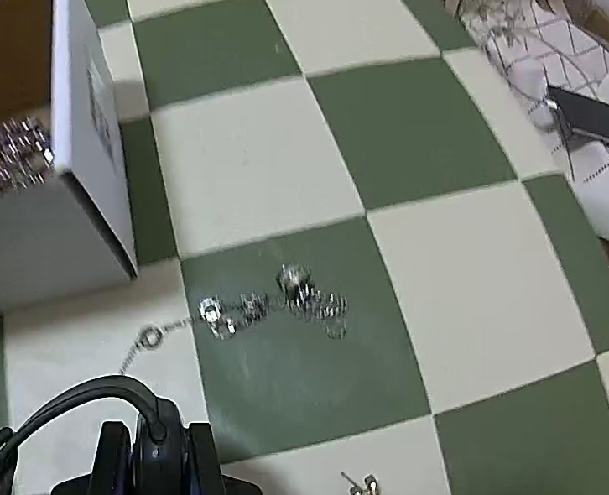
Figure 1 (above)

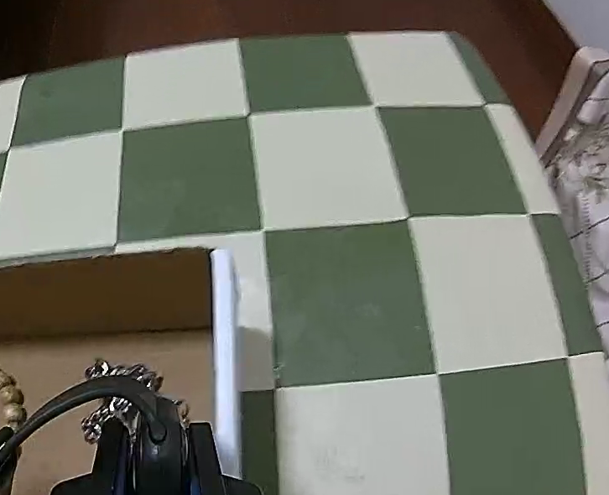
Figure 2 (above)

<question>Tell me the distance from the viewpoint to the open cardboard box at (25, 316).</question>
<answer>20.2 centimeters</answer>
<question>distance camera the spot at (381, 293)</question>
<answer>24.9 centimeters</answer>
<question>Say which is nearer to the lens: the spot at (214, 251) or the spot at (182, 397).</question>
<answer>the spot at (214, 251)</answer>
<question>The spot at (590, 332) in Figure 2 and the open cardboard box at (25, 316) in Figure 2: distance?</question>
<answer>28.2 centimeters</answer>
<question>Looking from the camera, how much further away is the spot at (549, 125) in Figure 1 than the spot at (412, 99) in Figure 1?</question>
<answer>33.8 centimeters</answer>
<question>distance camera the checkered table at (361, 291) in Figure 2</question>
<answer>24.9 centimeters</answer>
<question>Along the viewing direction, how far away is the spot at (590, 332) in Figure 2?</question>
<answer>24.6 centimeters</answer>
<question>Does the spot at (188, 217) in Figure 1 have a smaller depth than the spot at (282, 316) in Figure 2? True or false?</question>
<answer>true</answer>
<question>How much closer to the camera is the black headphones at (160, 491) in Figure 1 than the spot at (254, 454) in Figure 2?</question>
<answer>11.5 centimeters</answer>
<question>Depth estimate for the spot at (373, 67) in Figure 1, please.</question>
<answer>24.6 centimeters</answer>
